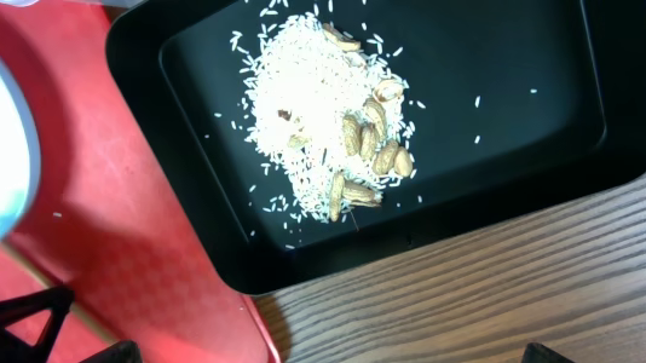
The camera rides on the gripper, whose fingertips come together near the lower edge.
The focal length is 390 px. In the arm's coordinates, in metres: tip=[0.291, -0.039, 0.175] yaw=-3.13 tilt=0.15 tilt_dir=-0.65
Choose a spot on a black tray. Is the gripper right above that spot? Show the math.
Black tray: at (574, 137)
Spot straight below the gripper: (364, 181)
Error right in the image ≈ 0.127 m
Error up in the image ≈ 0.032 m
Image right, in the arm's axes = (cos(yaw), sin(yaw)) = (cos(-3.13), sin(-3.13)) = (-1.000, -0.012)
Image up, in the arm's axes = (-sin(yaw), cos(yaw)) = (0.012, -1.000)
Move = error right × image right + error up × image up = 0.127 × (-1.000, -0.012) + 0.032 × (0.012, -1.000) = (-0.127, -0.034) m
Goal = tip + move = (0.291, -0.039) + (-0.127, -0.034) = (0.164, -0.073) m
Length of the move = √((-0.127)² + (-0.034)²) = 0.131 m
Lined up (within 0.02 m)? 0.131 ≥ 0.02, so no
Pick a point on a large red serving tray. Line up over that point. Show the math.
Large red serving tray: at (104, 230)
Spot straight below the gripper: (364, 181)
Error right in the image ≈ -0.208 m
Error up in the image ≈ -0.051 m
Image right, in the arm's axes = (cos(yaw), sin(yaw)) = (cos(-3.13), sin(-3.13)) = (-1.000, -0.012)
Image up, in the arm's axes = (-sin(yaw), cos(yaw)) = (0.012, -1.000)
Move = error right × image right + error up × image up = -0.208 × (-1.000, -0.012) + (-0.051) × (0.012, -1.000) = (0.207, 0.053) m
Goal = tip + move = (0.291, -0.039) + (0.207, 0.053) = (0.498, 0.014) m
Length of the move = √(0.207² + 0.053²) = 0.214 m
Already lined up (within 0.02 m)? 0.214 ≥ 0.02, so no
